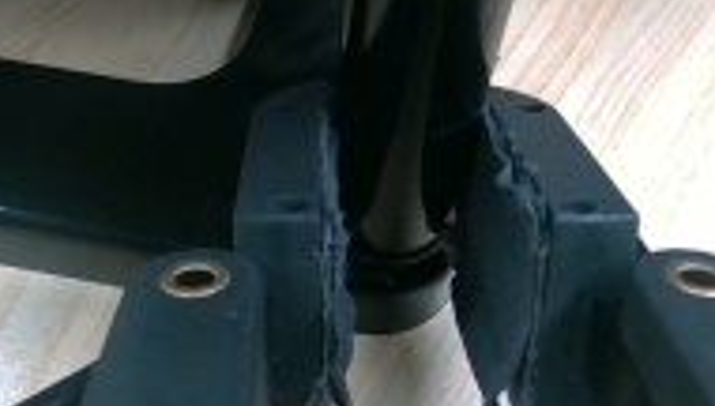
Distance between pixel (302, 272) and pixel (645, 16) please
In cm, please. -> 11.1cm
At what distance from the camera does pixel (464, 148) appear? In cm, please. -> 9.1cm
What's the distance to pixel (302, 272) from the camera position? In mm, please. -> 77mm
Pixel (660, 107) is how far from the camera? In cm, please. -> 14.7cm
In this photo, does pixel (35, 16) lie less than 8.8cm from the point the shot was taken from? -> no
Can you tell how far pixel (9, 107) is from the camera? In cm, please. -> 11.7cm
